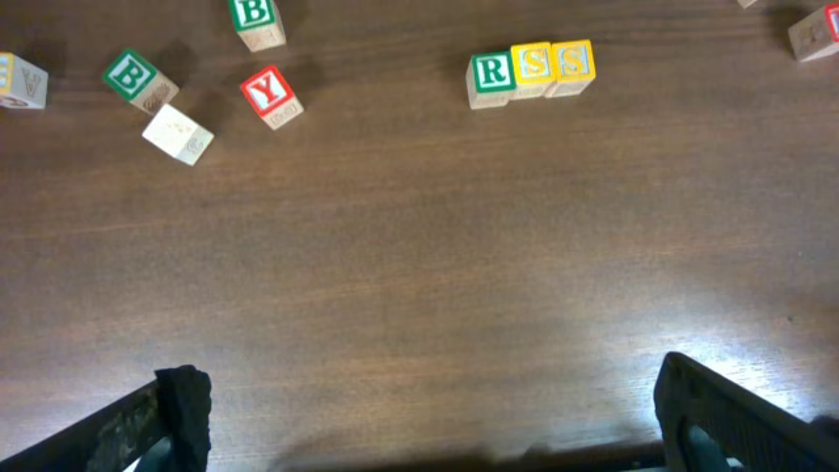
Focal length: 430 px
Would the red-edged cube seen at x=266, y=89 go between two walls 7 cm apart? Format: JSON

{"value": true}

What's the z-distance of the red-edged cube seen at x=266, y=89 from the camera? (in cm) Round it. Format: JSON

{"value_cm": 31}

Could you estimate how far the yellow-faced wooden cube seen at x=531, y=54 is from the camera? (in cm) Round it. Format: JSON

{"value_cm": 31}

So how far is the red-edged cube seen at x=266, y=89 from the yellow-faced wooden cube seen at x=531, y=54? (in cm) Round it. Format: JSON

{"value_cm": 20}

